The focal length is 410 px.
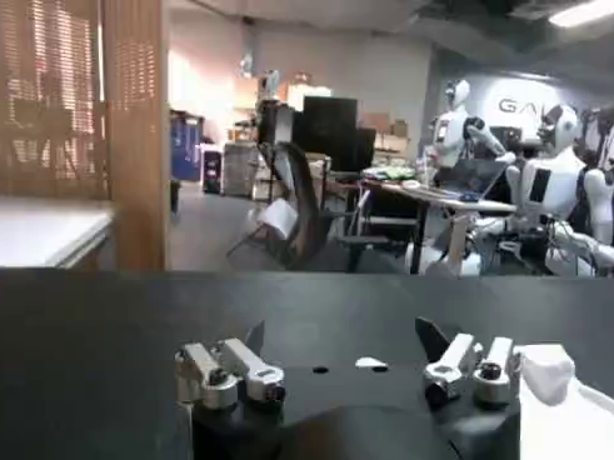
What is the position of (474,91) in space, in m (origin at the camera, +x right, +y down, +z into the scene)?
(2.368, -1.949, 5.705)

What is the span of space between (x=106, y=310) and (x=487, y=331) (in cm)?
44.8

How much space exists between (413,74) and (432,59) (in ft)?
1.09

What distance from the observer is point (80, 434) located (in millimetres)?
291

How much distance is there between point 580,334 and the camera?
0.49 m

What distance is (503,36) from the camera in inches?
220.31

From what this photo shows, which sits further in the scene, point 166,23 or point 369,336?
point 166,23

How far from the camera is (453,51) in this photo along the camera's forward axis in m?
5.73

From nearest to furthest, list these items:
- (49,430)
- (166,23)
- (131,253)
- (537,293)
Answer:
(49,430) < (537,293) < (166,23) < (131,253)

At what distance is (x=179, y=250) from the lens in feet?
11.68

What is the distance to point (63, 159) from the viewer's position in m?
1.23

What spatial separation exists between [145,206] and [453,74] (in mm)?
5714

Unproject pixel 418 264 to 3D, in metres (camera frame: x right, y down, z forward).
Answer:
(0.752, 0.231, 2.752)

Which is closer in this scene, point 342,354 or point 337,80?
point 342,354

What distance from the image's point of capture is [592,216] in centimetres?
174.4

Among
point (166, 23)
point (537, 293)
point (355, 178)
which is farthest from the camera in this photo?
point (355, 178)

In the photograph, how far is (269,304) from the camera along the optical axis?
528 mm

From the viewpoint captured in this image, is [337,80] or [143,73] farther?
[337,80]

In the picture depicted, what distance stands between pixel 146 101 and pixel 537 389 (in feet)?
3.38

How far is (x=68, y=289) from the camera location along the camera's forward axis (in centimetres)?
53.4

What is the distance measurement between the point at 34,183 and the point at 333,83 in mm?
5180

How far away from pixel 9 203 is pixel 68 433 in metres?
0.99

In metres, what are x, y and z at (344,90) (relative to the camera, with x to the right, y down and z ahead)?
(0.545, -2.001, 5.894)
